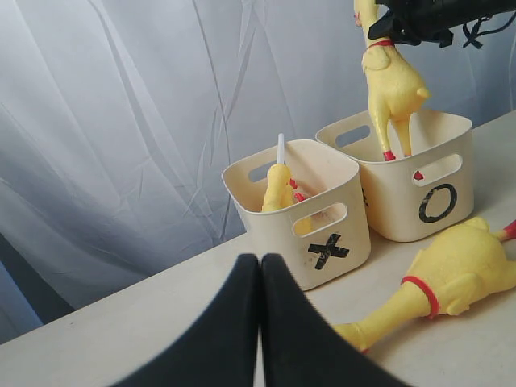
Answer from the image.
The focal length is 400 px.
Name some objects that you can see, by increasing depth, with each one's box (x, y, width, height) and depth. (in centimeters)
- beige plastic bin: [316, 109, 157, 133], 56.2 cm
- beige plastic bin: [223, 139, 148, 151], 72.3 cm

